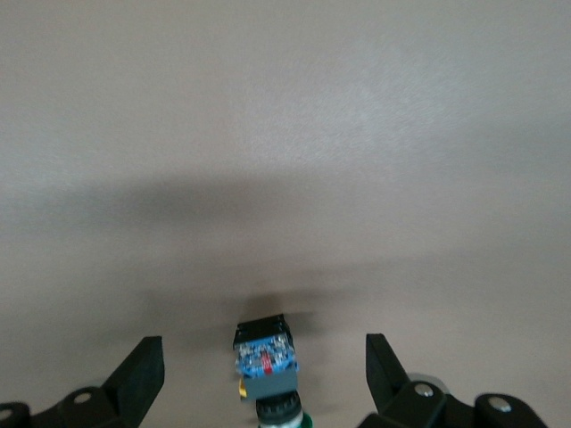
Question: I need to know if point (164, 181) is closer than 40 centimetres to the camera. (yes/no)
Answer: yes

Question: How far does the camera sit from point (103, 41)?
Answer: Point (103, 41) sits about 0.199 metres away.

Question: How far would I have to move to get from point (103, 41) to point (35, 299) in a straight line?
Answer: They're about 0.169 metres apart.

